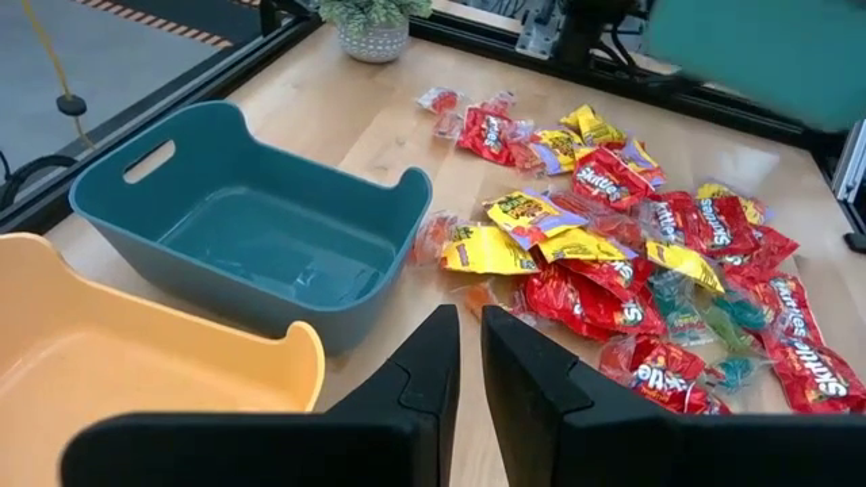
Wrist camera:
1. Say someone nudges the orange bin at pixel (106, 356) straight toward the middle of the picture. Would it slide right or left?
right
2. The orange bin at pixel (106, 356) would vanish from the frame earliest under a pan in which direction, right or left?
right
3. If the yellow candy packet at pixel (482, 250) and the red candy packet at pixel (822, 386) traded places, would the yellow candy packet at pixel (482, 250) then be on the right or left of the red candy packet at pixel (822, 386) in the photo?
right
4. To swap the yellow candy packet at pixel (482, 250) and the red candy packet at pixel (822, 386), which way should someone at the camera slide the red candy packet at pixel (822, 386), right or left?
left
